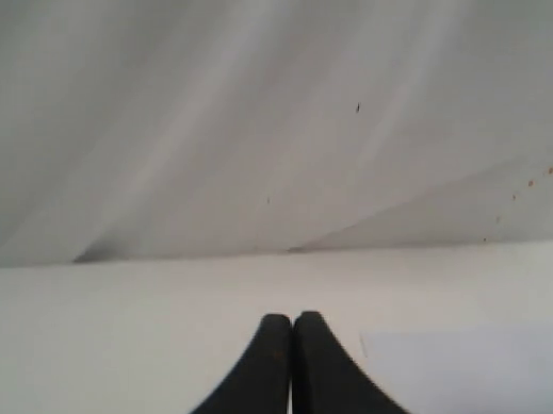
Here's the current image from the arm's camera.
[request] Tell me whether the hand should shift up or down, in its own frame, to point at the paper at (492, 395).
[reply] down
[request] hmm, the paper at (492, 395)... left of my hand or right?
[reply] right
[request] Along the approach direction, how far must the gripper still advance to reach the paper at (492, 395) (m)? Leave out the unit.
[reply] 0.280
